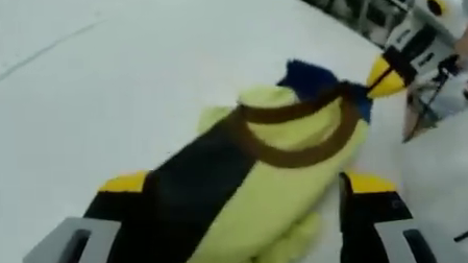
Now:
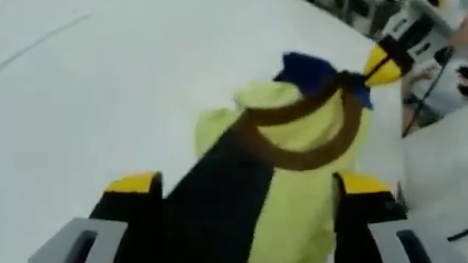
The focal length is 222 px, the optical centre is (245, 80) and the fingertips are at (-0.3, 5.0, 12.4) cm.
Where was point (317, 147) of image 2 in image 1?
[305, 148]
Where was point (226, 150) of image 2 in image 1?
[213, 143]
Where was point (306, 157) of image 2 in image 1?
[293, 155]
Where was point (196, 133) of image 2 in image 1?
[199, 127]
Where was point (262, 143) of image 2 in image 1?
[250, 139]
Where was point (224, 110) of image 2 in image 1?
[224, 108]
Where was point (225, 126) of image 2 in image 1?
[215, 121]
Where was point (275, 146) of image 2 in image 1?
[262, 143]
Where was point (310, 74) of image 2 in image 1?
[310, 81]
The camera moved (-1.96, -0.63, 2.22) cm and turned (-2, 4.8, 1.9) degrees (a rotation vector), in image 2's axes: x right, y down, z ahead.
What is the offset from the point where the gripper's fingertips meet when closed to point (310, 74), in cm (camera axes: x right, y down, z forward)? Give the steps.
Match in image 1: (310, 81)
Lens distortion: small
Corrected for the turn = (310, 81) rotated by (2, -4.8, -1.9) degrees = (290, 71)
Parallax in x = 290 - 310 = -20 px
Pixels from centre = 290 - 245 = 45 px
Depth = (focal length * move right - pixels from centre * move ahead) / parallax = (222 * (-1.96) - 45 * 2.22) / (-20) = (-435.12 - 99.9) / (-20) = -535.02 / (-20) = 26.8 cm
Right of the camera ~ 8.0 cm
Down from the camera ~ -0.7 cm
Offset = (right, down, depth) - fingertips = (8.0, -0.7, 26.8) - (-0.3, 5.0, 12.4) = (8.3, -5.7, 14.4) cm
Between the fingers? no
